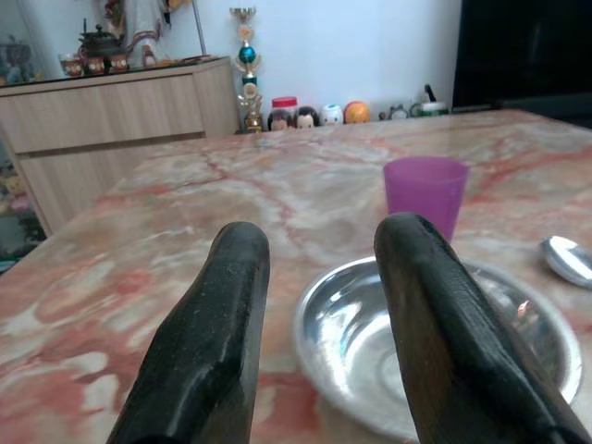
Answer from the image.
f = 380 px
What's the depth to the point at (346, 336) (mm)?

about 251 millimetres

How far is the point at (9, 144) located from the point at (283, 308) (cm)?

about 109.9 centimetres

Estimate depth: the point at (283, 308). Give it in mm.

about 318 millimetres

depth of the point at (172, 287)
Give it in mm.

about 362 millimetres

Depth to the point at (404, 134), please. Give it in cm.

about 79.8 centimetres

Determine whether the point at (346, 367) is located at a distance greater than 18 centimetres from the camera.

yes

